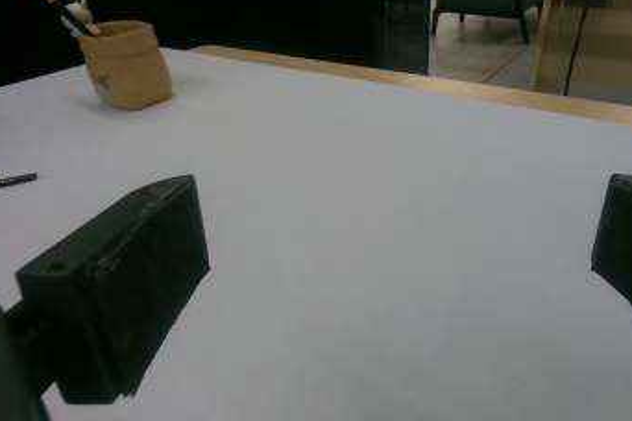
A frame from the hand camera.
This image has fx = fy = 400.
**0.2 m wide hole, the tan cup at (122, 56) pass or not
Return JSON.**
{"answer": true}

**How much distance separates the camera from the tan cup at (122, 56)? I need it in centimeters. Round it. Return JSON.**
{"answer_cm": 40}

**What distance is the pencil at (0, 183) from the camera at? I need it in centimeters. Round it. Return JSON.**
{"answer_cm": 31}

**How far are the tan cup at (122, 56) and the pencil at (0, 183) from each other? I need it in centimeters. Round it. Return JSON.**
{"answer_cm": 17}

